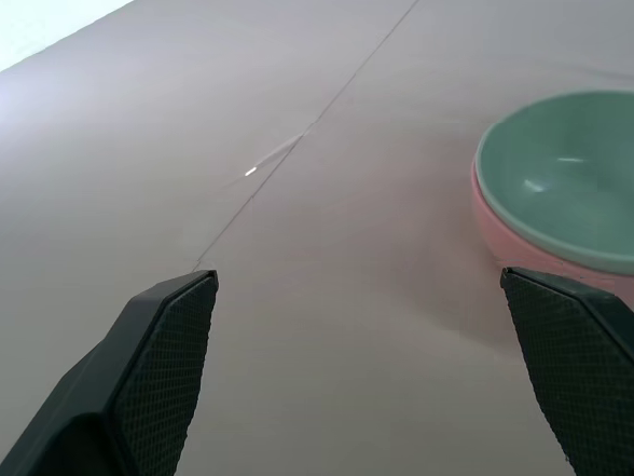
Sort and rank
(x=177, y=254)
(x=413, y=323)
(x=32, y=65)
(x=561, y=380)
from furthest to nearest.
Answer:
1. (x=32, y=65)
2. (x=177, y=254)
3. (x=413, y=323)
4. (x=561, y=380)

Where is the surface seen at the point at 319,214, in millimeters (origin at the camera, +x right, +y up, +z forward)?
(2, 17, 313)

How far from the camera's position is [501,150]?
0.853ft

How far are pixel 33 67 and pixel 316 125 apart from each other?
0.432 meters

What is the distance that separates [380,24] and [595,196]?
348 millimetres

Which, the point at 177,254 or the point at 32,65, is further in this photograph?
the point at 32,65

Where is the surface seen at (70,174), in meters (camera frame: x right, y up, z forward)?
(-0.224, 0.058, 0.388)

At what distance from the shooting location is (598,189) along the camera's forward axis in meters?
0.269

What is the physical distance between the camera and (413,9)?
52.9 centimetres

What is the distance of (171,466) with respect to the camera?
0.072 meters

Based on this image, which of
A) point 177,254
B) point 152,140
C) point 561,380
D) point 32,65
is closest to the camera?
point 561,380

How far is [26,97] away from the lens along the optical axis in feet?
1.650

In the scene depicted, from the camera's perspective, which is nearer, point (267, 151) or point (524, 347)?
point (524, 347)

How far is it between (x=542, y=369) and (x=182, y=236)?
275 millimetres

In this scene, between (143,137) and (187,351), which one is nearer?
(187,351)

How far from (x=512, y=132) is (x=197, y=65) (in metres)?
0.376

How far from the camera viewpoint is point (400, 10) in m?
0.531

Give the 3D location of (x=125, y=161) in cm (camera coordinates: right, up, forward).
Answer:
(-17.4, 7.0, 39.0)

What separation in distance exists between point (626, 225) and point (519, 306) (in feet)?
0.720

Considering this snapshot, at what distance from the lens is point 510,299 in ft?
0.322

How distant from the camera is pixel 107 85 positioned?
1.626ft

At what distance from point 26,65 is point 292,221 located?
510mm

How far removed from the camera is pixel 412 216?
11.73 inches
